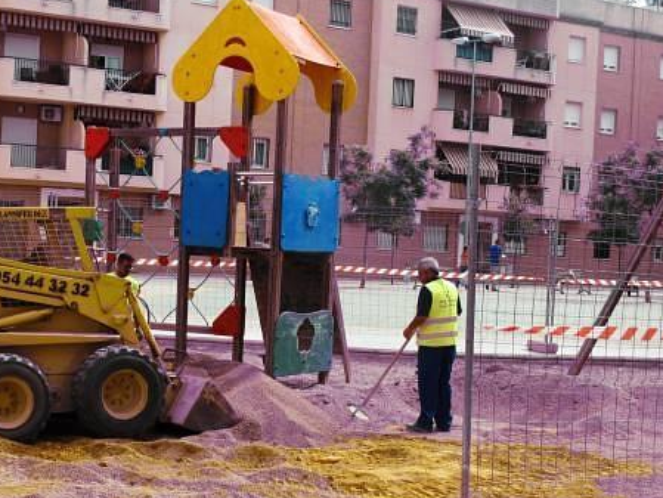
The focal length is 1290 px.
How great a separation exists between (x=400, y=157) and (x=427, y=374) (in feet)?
120

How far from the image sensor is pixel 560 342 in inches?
847

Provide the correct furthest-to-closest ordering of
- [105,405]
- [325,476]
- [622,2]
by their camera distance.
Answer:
[622,2]
[105,405]
[325,476]

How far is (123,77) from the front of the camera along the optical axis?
45.3 metres

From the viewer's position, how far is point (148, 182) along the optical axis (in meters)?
45.3

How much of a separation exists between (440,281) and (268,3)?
38.1 metres

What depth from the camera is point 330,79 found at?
15.1 m

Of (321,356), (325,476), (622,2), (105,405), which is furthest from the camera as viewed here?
(622,2)

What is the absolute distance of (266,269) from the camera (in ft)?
45.7

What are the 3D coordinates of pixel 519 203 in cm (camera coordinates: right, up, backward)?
(297, 73, -2065)

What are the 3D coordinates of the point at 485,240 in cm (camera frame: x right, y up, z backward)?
(257, 15, -2177)

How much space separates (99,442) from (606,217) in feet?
66.7

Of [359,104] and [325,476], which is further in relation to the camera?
[359,104]

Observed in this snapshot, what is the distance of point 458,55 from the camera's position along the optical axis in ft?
176

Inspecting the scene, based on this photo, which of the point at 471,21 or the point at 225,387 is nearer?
the point at 225,387

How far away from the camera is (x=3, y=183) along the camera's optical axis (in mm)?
43568

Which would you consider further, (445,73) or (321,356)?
(445,73)

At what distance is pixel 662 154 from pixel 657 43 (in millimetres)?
7215

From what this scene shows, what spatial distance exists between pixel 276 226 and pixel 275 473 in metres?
4.68

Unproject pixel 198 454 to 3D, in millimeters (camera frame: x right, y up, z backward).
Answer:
(-1014, -1568, -9820)

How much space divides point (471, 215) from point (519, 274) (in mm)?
14960

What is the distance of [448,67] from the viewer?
53527 mm

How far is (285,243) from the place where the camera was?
1334 centimetres
